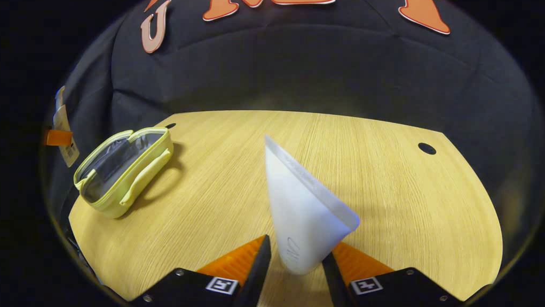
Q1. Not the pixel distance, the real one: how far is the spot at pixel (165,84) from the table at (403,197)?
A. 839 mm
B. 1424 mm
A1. A. 839 mm

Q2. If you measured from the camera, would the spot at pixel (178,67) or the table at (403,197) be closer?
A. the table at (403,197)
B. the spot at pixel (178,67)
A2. A. the table at (403,197)

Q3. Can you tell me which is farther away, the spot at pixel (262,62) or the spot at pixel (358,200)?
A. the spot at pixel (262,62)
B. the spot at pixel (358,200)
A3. A. the spot at pixel (262,62)

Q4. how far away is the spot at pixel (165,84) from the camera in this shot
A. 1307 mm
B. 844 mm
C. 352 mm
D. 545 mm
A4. D. 545 mm

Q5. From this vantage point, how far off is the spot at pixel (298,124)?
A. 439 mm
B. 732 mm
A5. A. 439 mm

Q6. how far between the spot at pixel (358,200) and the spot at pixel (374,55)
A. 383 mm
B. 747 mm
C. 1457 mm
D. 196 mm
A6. A. 383 mm

